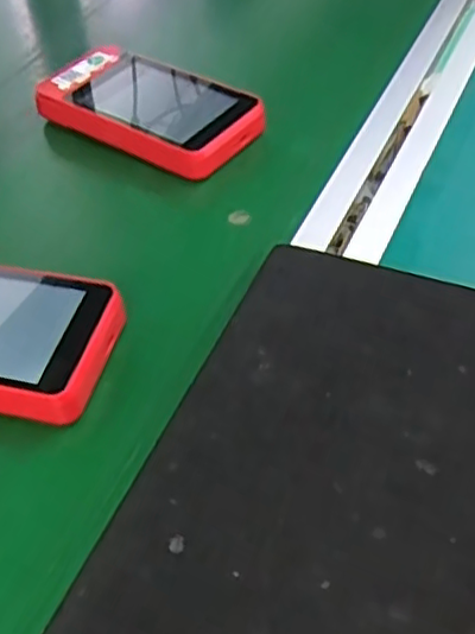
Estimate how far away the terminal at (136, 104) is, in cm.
39.9
